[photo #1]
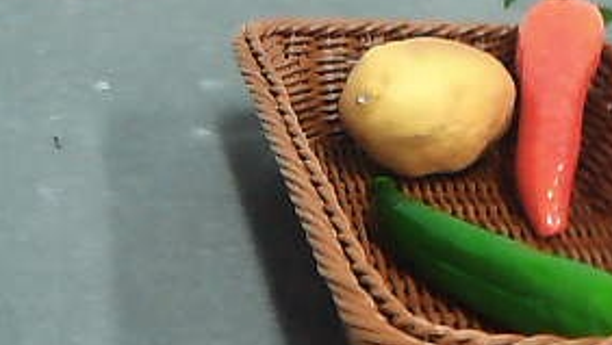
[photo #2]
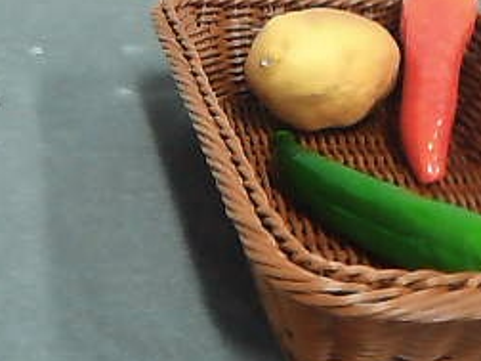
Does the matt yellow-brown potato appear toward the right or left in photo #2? right
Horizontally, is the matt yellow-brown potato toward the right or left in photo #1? right
